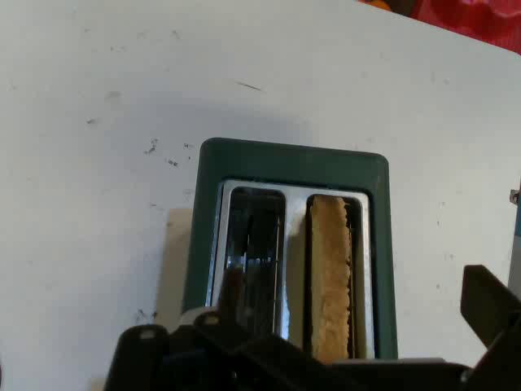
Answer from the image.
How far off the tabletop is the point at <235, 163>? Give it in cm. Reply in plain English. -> Its height is 15.8 cm.
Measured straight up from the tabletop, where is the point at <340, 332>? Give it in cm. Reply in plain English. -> Its height is 20.4 cm.
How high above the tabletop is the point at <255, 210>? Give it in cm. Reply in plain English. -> It's 12.5 cm up.
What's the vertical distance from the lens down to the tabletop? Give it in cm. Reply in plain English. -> It's 43.7 cm up.
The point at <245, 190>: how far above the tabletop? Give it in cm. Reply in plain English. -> It's 15.3 cm up.
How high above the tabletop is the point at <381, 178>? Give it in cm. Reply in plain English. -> Its height is 15.8 cm.
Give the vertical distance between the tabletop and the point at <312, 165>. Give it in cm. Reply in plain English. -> Its height is 15.8 cm.
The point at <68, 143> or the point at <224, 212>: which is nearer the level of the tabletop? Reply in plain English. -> The point at <68, 143> is lower.
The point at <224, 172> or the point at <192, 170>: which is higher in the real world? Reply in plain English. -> The point at <224, 172> is higher.
